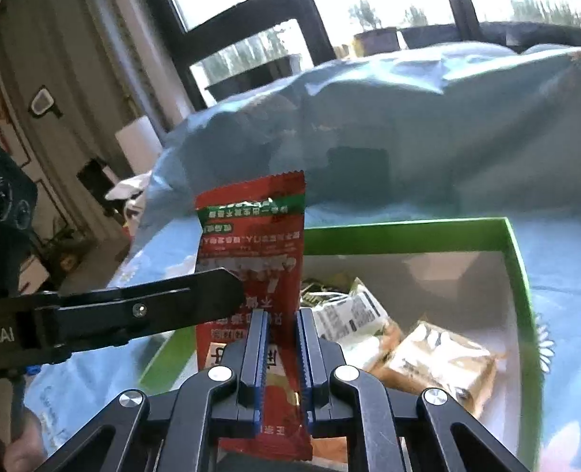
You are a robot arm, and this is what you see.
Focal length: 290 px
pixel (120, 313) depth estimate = 0.075 m
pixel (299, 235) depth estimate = 0.128 m
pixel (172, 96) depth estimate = 1.141 m
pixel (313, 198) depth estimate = 0.457 m
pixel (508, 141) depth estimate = 0.298 m
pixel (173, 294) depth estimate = 0.090 m
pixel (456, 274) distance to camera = 0.243 m
